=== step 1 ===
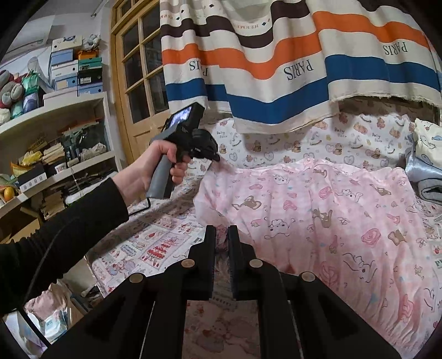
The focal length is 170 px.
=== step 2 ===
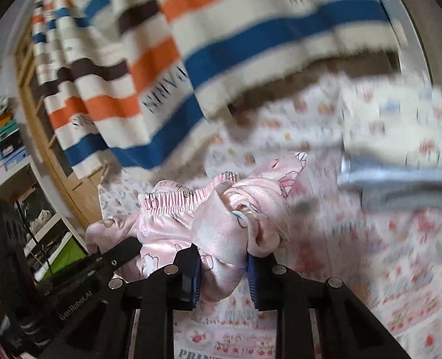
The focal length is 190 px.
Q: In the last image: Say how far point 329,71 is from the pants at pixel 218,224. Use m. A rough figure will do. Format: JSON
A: {"estimate_m": 0.50}
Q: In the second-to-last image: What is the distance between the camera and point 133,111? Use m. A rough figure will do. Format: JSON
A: {"estimate_m": 1.04}
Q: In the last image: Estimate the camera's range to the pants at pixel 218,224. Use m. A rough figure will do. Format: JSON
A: {"estimate_m": 0.09}
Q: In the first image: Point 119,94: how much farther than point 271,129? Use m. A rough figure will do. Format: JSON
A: {"estimate_m": 0.60}
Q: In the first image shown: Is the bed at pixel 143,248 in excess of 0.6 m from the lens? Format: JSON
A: {"estimate": false}
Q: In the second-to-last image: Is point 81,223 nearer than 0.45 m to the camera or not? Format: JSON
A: {"estimate": true}
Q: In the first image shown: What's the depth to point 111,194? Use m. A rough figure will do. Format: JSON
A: {"estimate_m": 0.22}
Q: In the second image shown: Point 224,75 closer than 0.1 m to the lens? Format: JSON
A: {"estimate": false}
